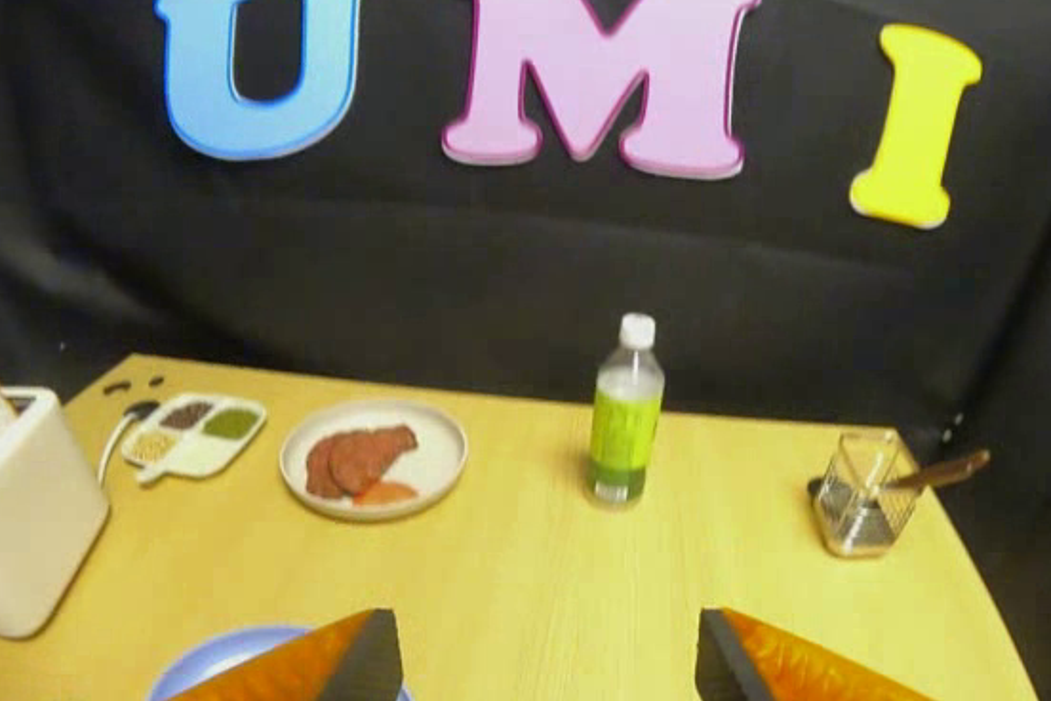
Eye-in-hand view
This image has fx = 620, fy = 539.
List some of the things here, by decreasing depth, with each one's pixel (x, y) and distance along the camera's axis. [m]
1. colorful letter sign: [903, 183]; 0.687 m
2. white round plate: [440, 456]; 0.677 m
3. brown meat slice: [364, 458]; 0.640 m
4. green plastic bottle: [629, 383]; 0.543 m
5. clear glass container: [855, 513]; 0.537 m

